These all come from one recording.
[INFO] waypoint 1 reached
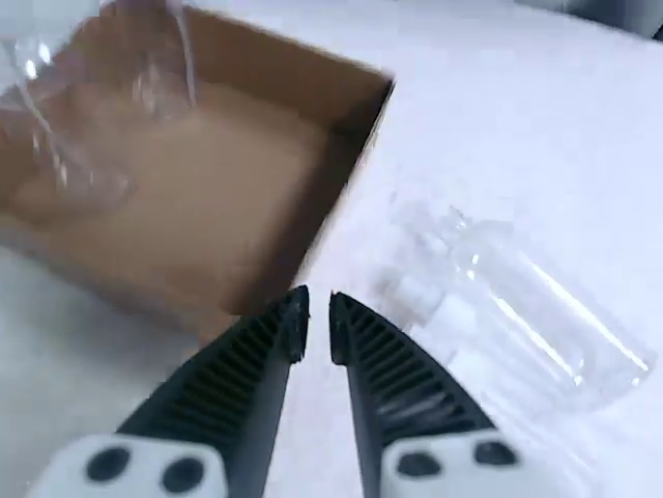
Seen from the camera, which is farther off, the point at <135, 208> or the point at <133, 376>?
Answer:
Comparing how far the point at <135, 208> and the point at <133, 376> are from the camera, the farther is the point at <135, 208>.
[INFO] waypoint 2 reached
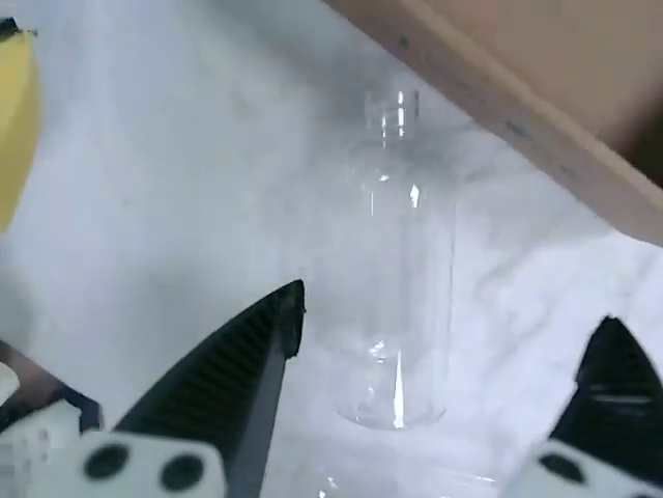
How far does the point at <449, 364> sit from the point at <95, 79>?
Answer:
The point at <95, 79> and the point at <449, 364> are 19.3 centimeters apart.
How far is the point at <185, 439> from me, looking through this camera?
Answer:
The depth at the point at <185, 439> is 8.1 centimeters.
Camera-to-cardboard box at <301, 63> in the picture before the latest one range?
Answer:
The distance between the lens and the cardboard box at <301, 63> in the picture before the latest one is 25.5 centimeters.
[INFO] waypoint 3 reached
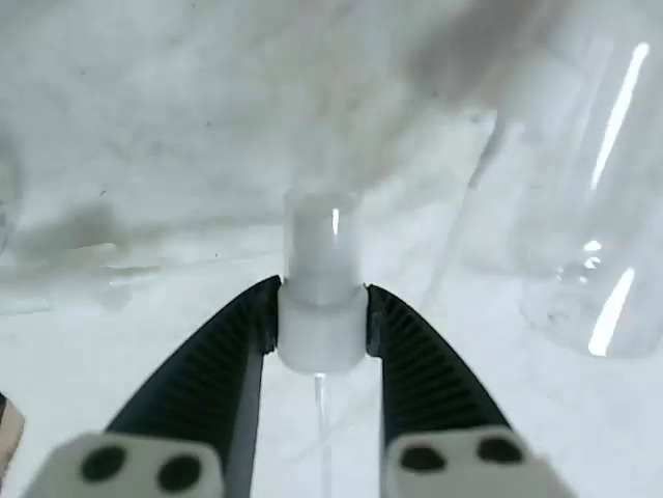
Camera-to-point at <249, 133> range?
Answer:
In camera coordinates, the point at <249, 133> has a depth of 14.7 centimeters.
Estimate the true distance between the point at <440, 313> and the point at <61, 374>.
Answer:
Between the point at <440, 313> and the point at <61, 374>, the distance is 15.1 centimeters.
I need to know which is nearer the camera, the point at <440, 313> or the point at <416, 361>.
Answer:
Of the two, the point at <440, 313> and the point at <416, 361>, the one nearest the camera is the point at <416, 361>.
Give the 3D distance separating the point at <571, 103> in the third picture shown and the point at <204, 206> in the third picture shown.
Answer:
Straight-line distance, the point at <571, 103> in the third picture shown to the point at <204, 206> in the third picture shown: 12.0 centimeters.
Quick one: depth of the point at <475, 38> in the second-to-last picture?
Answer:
The point at <475, 38> in the second-to-last picture has a depth from the camera of 17.9 centimeters.
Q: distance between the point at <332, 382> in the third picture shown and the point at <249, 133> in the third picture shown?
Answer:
The vector from the point at <332, 382> in the third picture shown to the point at <249, 133> in the third picture shown has a length of 10.2 centimeters.
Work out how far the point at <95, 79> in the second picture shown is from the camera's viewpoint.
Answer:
The picture puts the point at <95, 79> in the second picture shown at a depth of 20.2 centimeters.
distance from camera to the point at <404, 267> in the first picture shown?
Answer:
In camera coordinates, the point at <404, 267> in the first picture shown has a depth of 25.4 centimeters.
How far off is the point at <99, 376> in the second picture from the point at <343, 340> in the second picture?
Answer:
From the point at <343, 340> in the second picture to the point at <99, 376> in the second picture it is 11.3 centimeters.
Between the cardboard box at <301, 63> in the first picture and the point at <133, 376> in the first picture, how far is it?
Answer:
The real-world distance between the point at <133, 376> in the first picture and the cardboard box at <301, 63> in the first picture is approximately 17.9 centimeters.
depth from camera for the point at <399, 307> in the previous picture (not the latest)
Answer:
In camera coordinates, the point at <399, 307> in the previous picture (not the latest) has a depth of 19.3 centimeters.
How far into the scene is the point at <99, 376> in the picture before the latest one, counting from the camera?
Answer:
The picture puts the point at <99, 376> in the picture before the latest one at a depth of 21.2 centimeters.
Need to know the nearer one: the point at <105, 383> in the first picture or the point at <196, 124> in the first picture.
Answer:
Looking at the point at <105, 383> in the first picture and the point at <196, 124> in the first picture, what sits nearer the lens is the point at <105, 383> in the first picture.
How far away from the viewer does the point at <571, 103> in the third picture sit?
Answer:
The range from the camera to the point at <571, 103> in the third picture is 14.1 centimeters.
